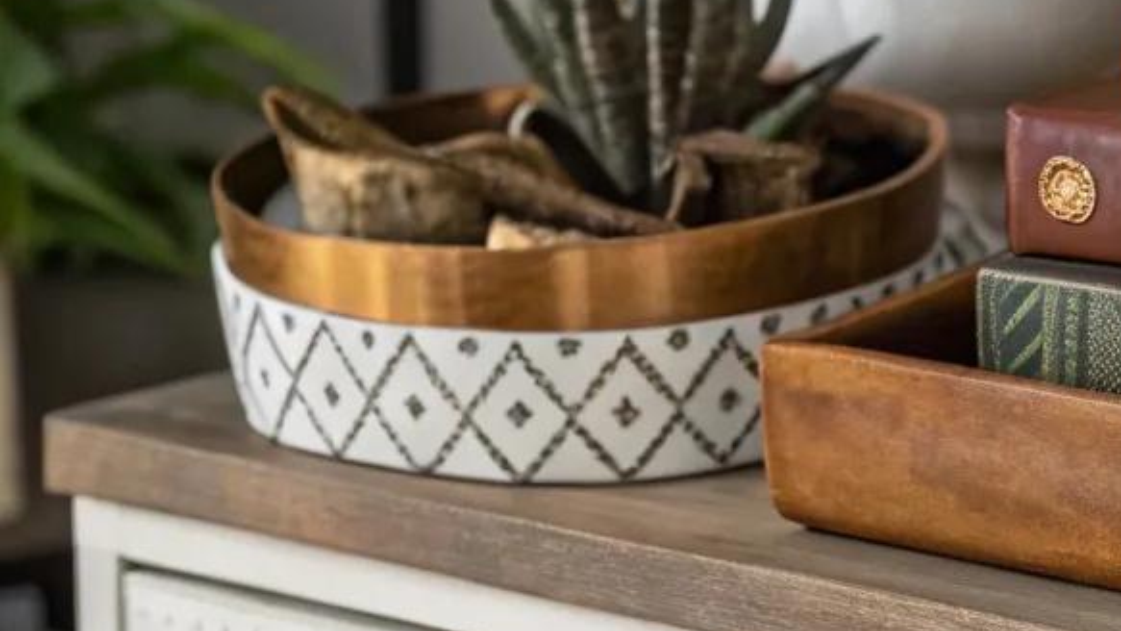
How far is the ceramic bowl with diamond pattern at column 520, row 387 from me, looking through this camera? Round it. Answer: 6 ft.
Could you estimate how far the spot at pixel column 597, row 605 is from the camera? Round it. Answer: 6 ft.
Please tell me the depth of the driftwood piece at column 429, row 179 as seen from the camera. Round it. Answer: 6 ft.
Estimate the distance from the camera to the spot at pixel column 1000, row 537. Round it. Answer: 6 ft.
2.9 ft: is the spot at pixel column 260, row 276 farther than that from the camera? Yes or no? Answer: Yes.
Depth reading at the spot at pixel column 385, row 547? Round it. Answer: 6 ft.
